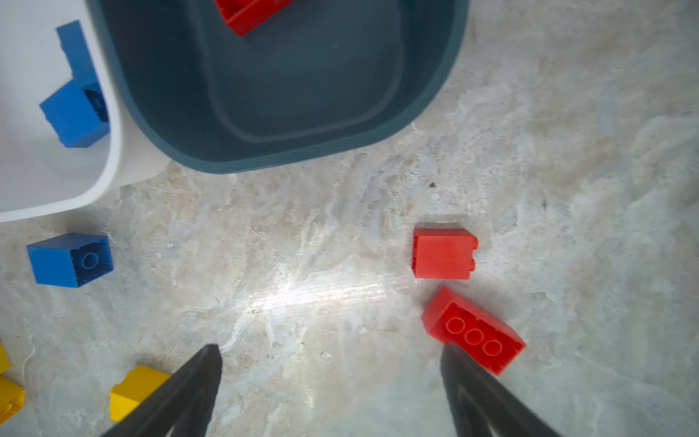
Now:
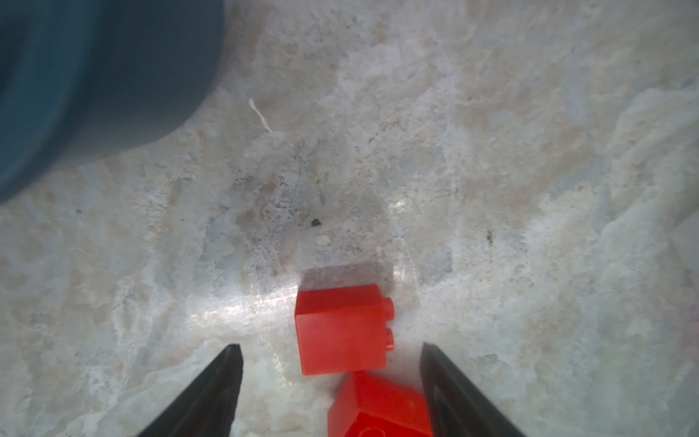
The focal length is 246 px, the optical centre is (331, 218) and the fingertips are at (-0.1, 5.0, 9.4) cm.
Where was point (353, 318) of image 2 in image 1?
[452, 242]
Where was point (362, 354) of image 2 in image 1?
[455, 267]
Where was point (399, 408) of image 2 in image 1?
[476, 309]
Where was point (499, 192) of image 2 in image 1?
[552, 175]
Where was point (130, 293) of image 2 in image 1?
[316, 218]
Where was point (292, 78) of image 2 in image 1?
[432, 102]
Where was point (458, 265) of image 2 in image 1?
[521, 221]
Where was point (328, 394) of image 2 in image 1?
[420, 306]
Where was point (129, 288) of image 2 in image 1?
[316, 215]
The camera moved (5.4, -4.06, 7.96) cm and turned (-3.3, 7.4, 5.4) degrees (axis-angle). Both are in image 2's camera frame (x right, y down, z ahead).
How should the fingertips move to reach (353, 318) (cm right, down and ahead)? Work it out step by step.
Same point in image 1: (452, 242)
Lens distortion: small
With the camera's turn undone = (452, 242) rotated by (3.3, -7.4, -5.4) degrees = (415, 217)
Parallax in y = 217 − 318 = -101 px
Pixels from centre = 217 − 218 = -1 px
Depth = (focal length × move down − pixels from centre × move ahead) / parallax = (246 × (-4.06) − (-1) × 7.96) / (-101) = (-998.76 − (-7.96)) / (-101) = -990.8 / (-101) = 9.8 cm
Right of the camera ≈ 0.9 cm
Down from the camera ≈ 3.8 cm
From the fingertips = (right, down, depth) − fingertips = (0.9, 3.8, 9.8) − (-0.1, 5.0, 9.4) = (1.0, -1.2, 0.4) cm
Between the fingers? maybe
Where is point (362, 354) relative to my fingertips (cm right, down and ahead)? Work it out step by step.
Same point in image 1: (455, 267)
Lens distortion: small
With the camera's turn undone = (455, 267) rotated by (3.3, -7.4, -5.4) degrees = (420, 241)
Parallax in y = 241 − 354 = -113 px
Pixels from centre = 241 − 218 = 23 px
Depth = (focal length × move down − pixels from centre × move ahead) / parallax = (246 × (-4.06) − 23 × 7.96) / (-113) = (-998.76 − 183.08) / (-113) = -1181.84 / (-113) = 10.5 cm
Right of the camera ≈ 1.3 cm
Down from the camera ≈ 5.5 cm
From the fingertips = (right, down, depth) − fingertips = (1.3, 5.5, 10.5) − (-0.1, 5.0, 9.4) = (1.4, 0.5, 1.1) cm
Between the fingers? maybe
